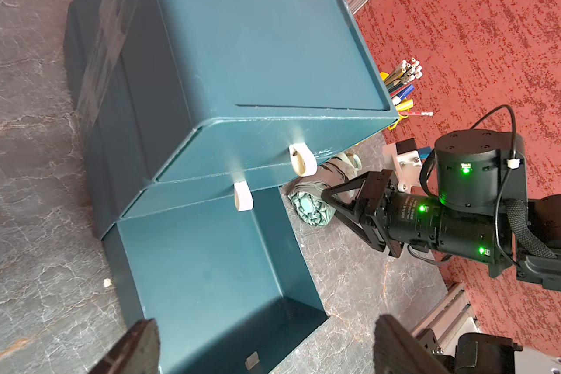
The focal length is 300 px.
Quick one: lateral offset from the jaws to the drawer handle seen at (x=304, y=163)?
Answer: Right: 0.027 metres
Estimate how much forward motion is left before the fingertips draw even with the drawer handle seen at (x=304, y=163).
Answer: 0.118 metres
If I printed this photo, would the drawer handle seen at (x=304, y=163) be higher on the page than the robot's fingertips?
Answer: Yes
